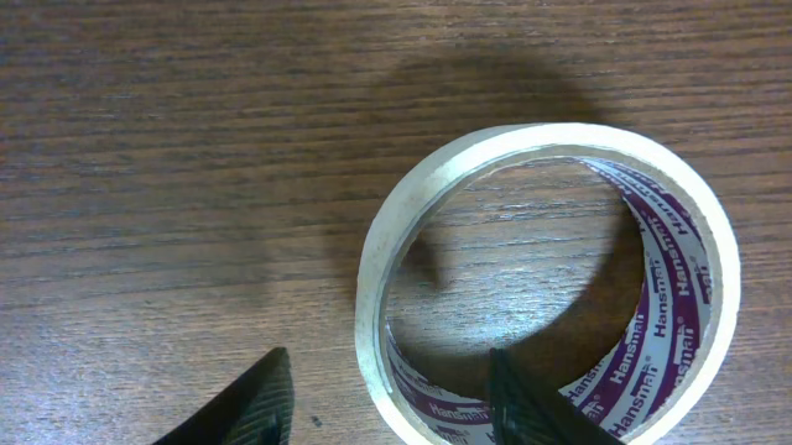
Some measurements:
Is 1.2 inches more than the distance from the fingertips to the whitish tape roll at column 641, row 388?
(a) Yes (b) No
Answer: (b)
